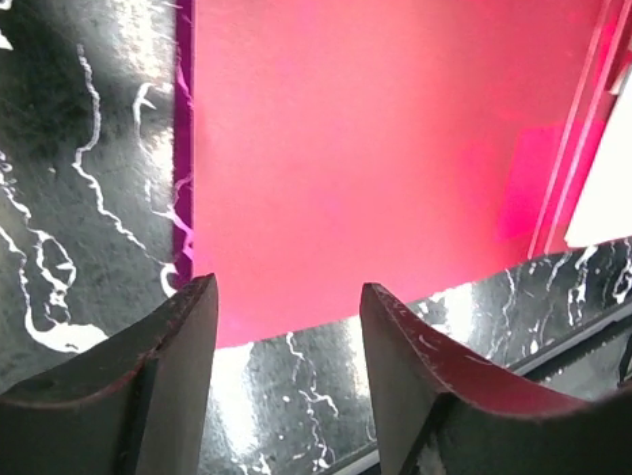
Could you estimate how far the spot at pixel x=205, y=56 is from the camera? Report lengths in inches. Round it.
8 inches
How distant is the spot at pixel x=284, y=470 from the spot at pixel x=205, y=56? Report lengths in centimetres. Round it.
26 centimetres
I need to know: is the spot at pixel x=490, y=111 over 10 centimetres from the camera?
Yes
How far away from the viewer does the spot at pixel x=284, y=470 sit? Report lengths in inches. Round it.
13 inches
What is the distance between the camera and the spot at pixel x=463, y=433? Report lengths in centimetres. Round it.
6 centimetres
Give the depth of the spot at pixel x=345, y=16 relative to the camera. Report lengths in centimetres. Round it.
21 centimetres
